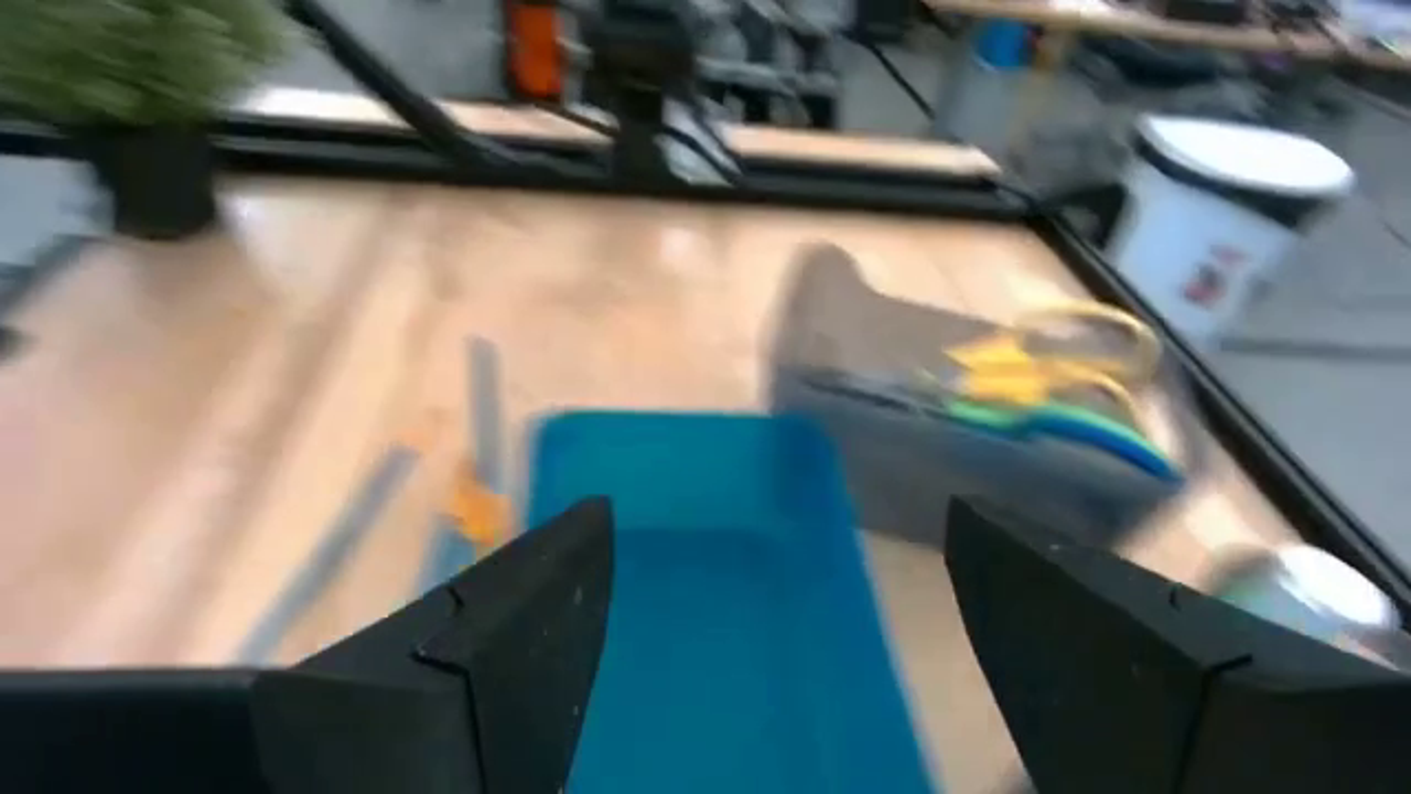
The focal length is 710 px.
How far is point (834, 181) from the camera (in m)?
0.635
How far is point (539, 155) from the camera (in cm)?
59.4
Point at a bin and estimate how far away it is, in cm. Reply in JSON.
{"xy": [1231, 184], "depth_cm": 163.1}
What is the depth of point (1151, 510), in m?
0.309
